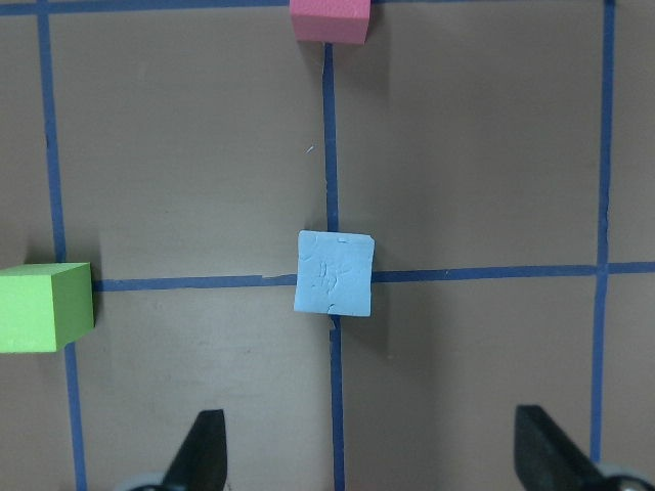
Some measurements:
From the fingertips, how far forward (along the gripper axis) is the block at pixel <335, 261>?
20.5 centimetres
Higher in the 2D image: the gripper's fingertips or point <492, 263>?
point <492, 263>
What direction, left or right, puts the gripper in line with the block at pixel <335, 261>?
left
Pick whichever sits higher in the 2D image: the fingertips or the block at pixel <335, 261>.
the block at pixel <335, 261>
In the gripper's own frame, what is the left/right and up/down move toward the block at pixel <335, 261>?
left: 1.0 centimetres; up: 2.4 centimetres
